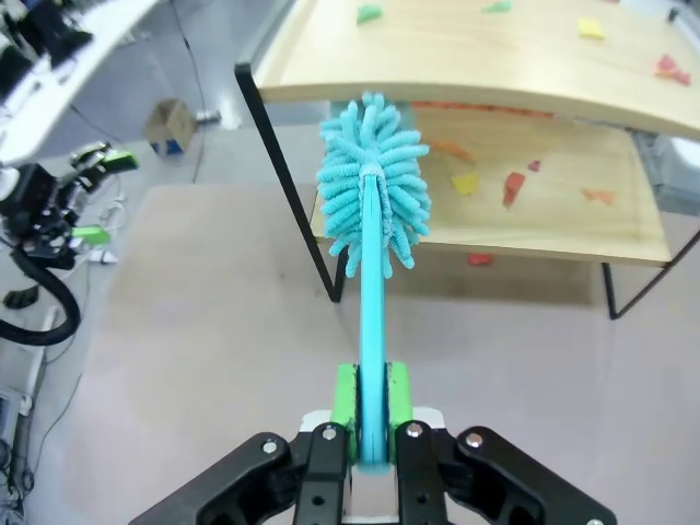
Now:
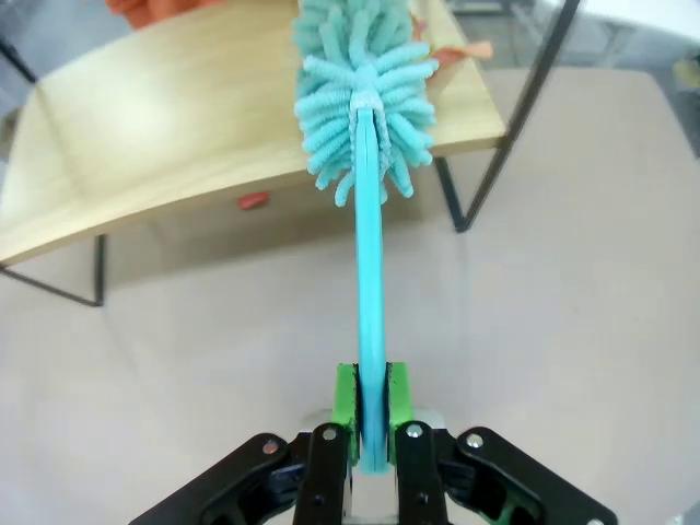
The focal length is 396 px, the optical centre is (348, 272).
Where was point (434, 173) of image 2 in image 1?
[601, 274]
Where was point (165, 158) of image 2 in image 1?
[486, 217]
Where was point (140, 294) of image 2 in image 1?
hidden
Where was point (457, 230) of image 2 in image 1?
[611, 318]
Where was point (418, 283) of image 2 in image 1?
[582, 347]
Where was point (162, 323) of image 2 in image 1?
[392, 330]
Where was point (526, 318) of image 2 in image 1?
[642, 386]
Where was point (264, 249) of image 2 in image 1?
[484, 298]
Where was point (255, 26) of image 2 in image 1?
[536, 146]
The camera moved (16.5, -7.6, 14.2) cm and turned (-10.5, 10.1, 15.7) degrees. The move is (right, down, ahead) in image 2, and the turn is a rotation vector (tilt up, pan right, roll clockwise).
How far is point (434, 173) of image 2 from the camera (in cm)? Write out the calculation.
In image 1: (601, 274)
Lens distortion: too large to triangulate
Depth ≈ 39.7 cm
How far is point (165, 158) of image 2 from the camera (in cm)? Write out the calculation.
In image 1: (486, 217)
Lens distortion: too large to triangulate
Depth ≈ 23.6 cm
